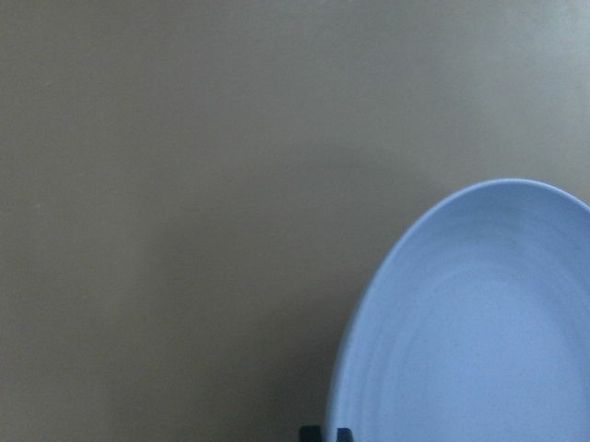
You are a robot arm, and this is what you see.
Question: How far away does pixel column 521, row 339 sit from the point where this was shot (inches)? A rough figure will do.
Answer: About 9 in

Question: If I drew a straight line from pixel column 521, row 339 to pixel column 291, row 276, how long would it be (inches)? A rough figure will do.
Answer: About 5 in

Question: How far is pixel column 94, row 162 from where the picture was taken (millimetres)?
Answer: About 207 mm

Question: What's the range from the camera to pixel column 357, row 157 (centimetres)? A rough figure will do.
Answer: About 27 cm

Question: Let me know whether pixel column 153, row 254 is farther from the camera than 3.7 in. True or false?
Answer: True

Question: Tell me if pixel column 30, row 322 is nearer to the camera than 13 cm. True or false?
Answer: False

